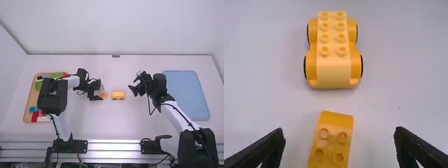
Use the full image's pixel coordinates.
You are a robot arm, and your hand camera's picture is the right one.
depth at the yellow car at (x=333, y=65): 12.9 cm.
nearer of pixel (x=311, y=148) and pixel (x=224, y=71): Pixel (x=311, y=148).
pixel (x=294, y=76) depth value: 16.2 cm.
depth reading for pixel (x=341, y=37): 14.0 cm.
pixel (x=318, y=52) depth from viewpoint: 13.1 cm.
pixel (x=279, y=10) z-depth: 20.9 cm.
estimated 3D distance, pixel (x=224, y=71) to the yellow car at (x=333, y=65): 13.6 cm.
